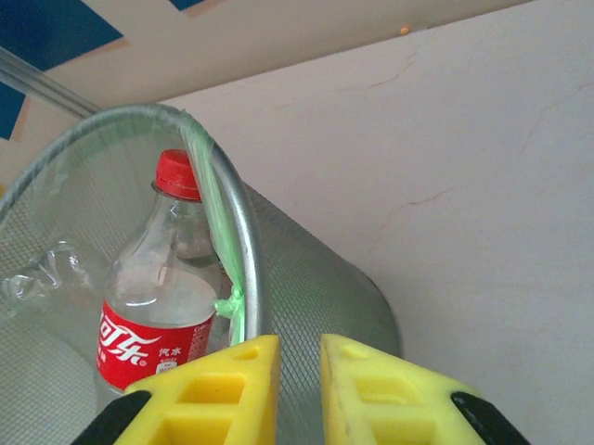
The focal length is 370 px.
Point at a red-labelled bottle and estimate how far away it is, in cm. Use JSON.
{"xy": [163, 285], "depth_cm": 18.9}
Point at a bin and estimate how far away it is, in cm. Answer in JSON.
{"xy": [85, 192], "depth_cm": 24.3}
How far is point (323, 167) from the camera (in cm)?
46.3
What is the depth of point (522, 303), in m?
0.32
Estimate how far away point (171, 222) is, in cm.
18.8
